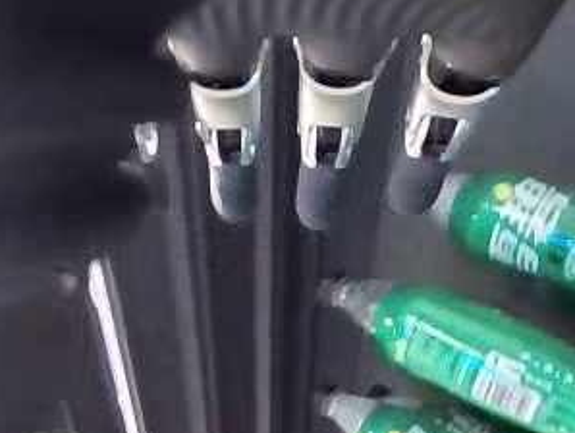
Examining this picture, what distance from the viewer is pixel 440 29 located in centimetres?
8.7

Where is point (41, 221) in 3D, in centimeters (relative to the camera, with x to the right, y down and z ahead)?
(-2.3, 0.0, 5.4)

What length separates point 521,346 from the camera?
313 mm

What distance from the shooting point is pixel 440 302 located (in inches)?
13.54

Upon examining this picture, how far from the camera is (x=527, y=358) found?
1.015ft

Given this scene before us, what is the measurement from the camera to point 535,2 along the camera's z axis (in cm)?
8.6

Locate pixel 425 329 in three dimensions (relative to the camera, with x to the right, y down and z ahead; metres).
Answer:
(0.079, 0.065, 0.337)

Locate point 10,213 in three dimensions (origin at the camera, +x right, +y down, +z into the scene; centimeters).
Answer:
(-2.5, 0.0, 5.2)

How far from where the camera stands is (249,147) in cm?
17.0

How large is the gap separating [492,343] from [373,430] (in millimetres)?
105

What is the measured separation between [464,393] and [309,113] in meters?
0.23

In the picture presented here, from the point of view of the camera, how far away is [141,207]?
6.5cm

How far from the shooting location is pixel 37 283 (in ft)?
0.19

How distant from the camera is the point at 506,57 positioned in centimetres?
9.7
